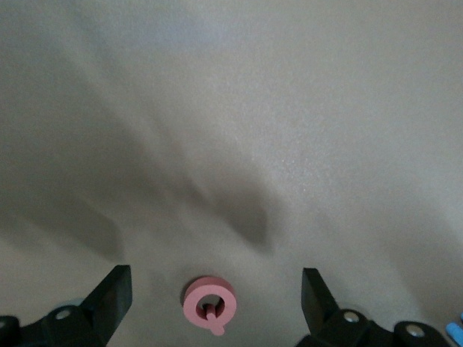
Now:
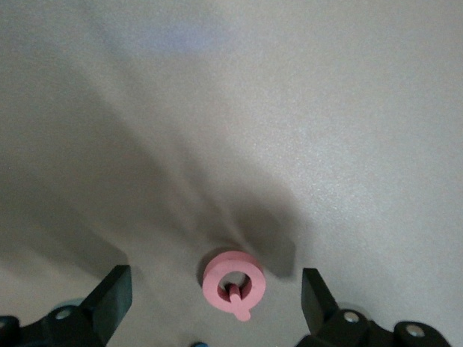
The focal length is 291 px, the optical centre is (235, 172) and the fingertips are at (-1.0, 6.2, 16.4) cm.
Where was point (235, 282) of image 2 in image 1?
[211, 302]
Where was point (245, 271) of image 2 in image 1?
[219, 293]
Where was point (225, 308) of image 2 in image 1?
[202, 325]
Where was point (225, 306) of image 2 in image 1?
[202, 323]
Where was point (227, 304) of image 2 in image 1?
[204, 322]
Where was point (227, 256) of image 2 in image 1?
[204, 282]
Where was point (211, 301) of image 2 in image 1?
[190, 319]
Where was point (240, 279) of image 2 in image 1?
[216, 299]
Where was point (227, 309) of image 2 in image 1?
[204, 325]
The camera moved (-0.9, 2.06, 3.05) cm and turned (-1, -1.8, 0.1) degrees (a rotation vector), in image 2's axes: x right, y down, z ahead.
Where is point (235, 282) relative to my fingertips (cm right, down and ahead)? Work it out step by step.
Same point in image 1: (211, 302)
Lens distortion: small
With the camera's turn undone = (211, 302) rotated by (1, 1.8, -0.1) degrees = (221, 296)
Parallax in x = 221 − 235 = -14 px
Pixels from centre = 221 − 235 = -14 px
Depth = (focal length × move right − pixels from centre × move ahead) ÷ parallax = (291 × (-0.9) − (-14) × 3.05) ÷ (-14) = (-261.9 − (-42.7)) ÷ (-14) = -219.2 ÷ (-14) = 15.7 cm
Right of the camera = (x − centre x) × depth ÷ focal length = (235 − 235) × 15.7 ÷ 291 = 0.0 cm
Down from the camera = (y − centre y) × depth ÷ focal length = (282 − 172) × 15.7 ÷ 291 = 5.9 cm
From the fingertips = (right, down, depth) − fingertips = (0.0, 5.9, 15.7) − (-1.0, 6.2, 16.4) = (1.0, -0.3, -0.7) cm
Would the fingertips close on that exact spot? yes
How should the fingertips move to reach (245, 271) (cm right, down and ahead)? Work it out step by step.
Same point in image 1: (219, 293)
Lens distortion: small
With the camera's turn undone = (219, 293) rotated by (1, 1.8, -0.1) degrees = (228, 287)
Parallax in x = 228 − 245 = -17 px
Pixels from centre = 228 − 235 = -7 px
Depth = (focal length × move right − pixels from centre × move ahead) ÷ parallax = (291 × (-0.9) − (-7) × 3.05) ÷ (-17) = (-261.9 − (-21.35)) ÷ (-17) = -240.55 ÷ (-17) = 14.2 cm
Right of the camera = (x − centre x) × depth ÷ focal length = (245 − 235) × 14.2 ÷ 291 = 0.5 cm
Down from the camera = (y − centre y) × depth ÷ focal length = (271 − 172) × 14.2 ÷ 291 = 4.8 cm
From the fingertips = (right, down, depth) − fingertips = (0.5, 4.8, 14.2) − (-1.0, 6.2, 16.4) = (1.5, -1.4, -2.2) cm
Would the fingertips close on that exact spot? maybe
